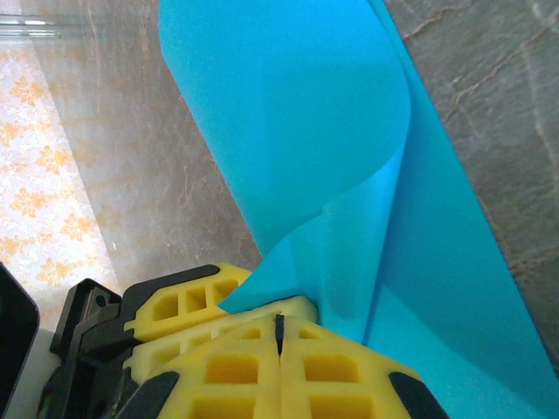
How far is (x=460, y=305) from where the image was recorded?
80 millimetres

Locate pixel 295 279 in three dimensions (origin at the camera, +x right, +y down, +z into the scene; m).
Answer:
(0.004, 0.025, 0.119)

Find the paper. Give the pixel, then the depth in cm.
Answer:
(287,106), 10.7 cm

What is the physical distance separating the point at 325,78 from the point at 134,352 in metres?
0.11

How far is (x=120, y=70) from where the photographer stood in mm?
242

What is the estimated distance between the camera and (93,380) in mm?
119

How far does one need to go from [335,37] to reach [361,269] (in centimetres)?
6.2

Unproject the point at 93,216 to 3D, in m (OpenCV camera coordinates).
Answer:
(-0.392, 0.019, 0.699)

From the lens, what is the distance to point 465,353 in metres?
0.08

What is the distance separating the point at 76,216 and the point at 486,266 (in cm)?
76.5

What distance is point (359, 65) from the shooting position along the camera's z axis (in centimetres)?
8.2

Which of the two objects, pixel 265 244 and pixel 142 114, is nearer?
pixel 265 244

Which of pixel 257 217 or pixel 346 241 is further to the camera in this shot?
pixel 257 217

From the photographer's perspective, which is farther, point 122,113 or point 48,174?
point 48,174

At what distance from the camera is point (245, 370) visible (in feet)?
0.24

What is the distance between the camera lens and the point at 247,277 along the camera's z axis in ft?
0.40

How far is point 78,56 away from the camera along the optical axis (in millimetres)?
342

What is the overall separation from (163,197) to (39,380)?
13.7cm
